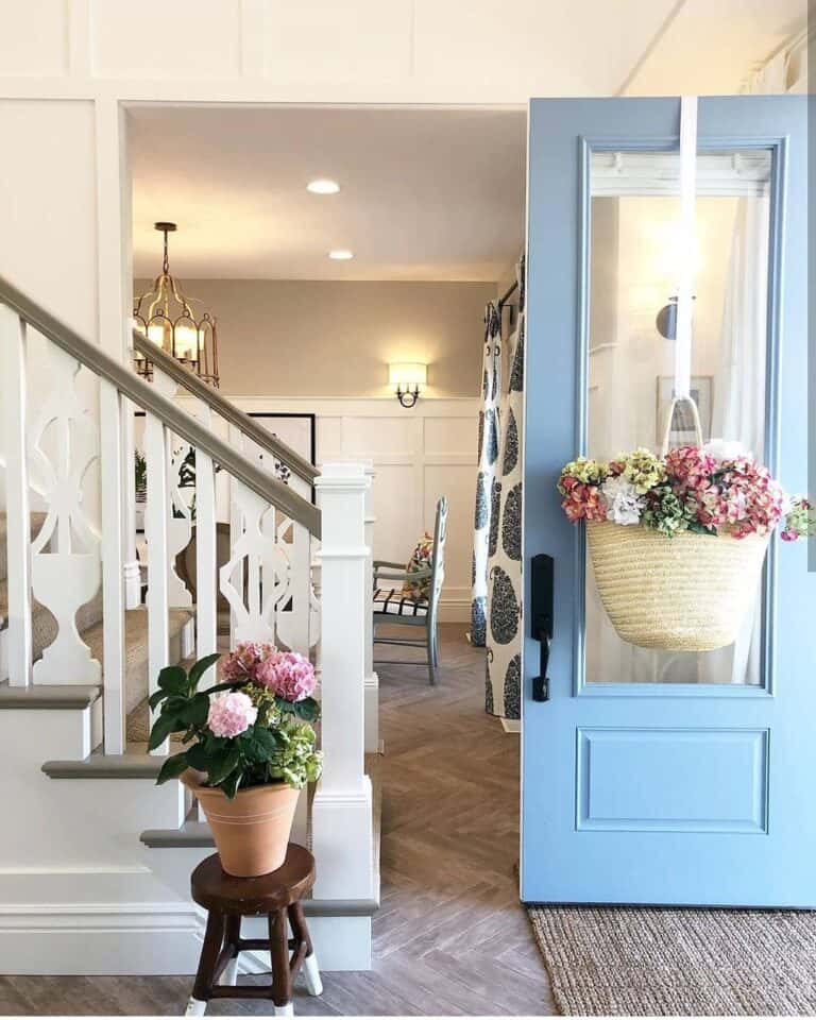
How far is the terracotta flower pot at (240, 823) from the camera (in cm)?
184.9
